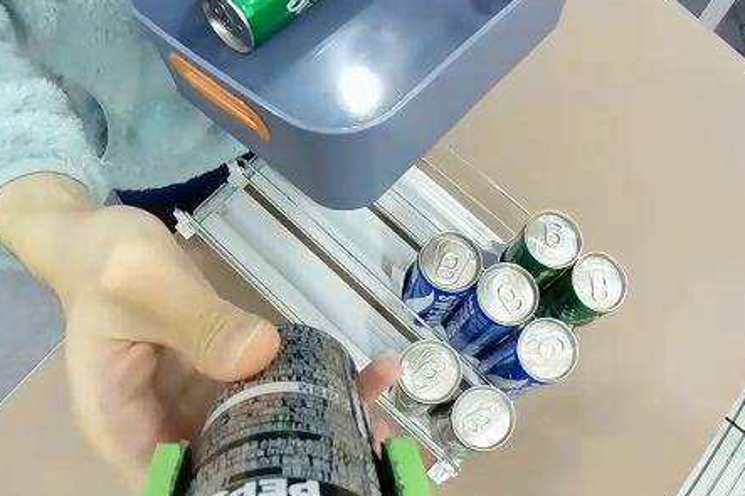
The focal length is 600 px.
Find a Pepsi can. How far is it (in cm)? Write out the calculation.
Position in the image: (444, 269)
Opposite edges: (418, 255), (463, 295)
Apparent size = √((463 - 418)² + (295 - 255)²) = 60 px
Real size ≈ 4.9 cm
Distance from the camera = focal length · real size / apparent size = 600 · 4.9 / 60 = 49.0 cm
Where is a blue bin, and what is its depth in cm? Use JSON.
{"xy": [343, 100], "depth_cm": 39.8}
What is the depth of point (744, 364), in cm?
56.2
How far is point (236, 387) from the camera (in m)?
0.163
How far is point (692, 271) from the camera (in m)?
0.598
